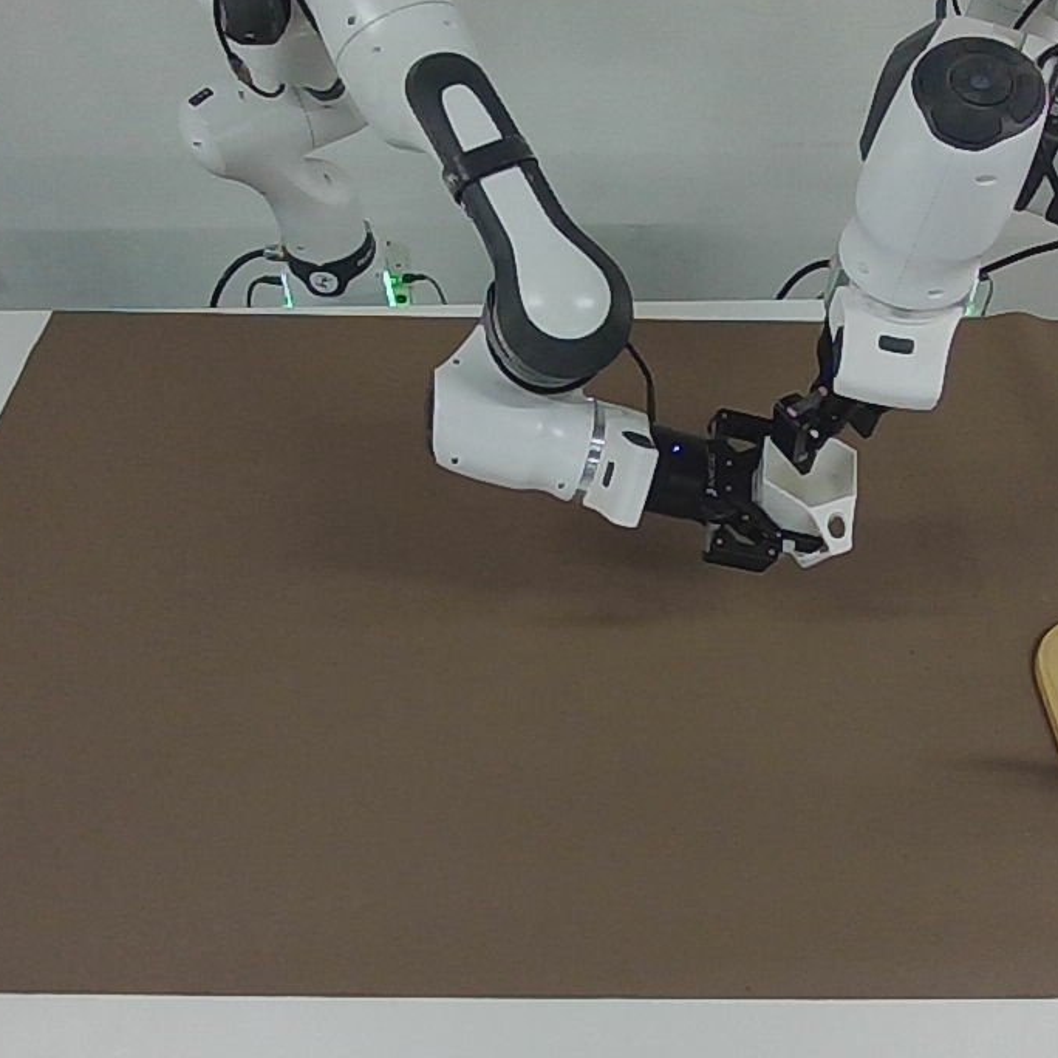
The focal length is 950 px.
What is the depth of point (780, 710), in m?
0.930
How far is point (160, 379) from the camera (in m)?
1.170
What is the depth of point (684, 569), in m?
1.019
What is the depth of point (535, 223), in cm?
67.5
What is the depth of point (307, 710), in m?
0.921
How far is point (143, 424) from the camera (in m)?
1.123
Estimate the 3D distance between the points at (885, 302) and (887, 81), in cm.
12.8
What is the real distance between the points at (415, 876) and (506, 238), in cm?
54.8
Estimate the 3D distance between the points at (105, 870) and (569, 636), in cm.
46.0
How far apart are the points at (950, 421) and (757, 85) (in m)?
0.826
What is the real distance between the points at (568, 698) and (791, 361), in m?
0.534
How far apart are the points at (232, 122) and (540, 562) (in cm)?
59.5
